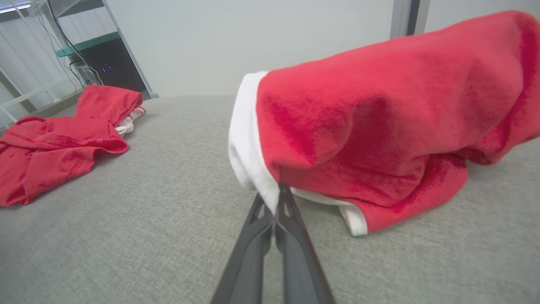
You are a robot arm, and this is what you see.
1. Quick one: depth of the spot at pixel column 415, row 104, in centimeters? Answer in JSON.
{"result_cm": 7.8}
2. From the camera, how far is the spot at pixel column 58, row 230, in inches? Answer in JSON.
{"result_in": 6.5}
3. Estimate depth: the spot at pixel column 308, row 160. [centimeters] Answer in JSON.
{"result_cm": 8.6}
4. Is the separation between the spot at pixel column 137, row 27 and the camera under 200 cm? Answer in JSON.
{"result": true}
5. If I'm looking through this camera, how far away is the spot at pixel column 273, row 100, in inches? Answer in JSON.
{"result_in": 3.3}
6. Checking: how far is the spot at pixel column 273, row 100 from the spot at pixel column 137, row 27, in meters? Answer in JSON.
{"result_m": 0.987}
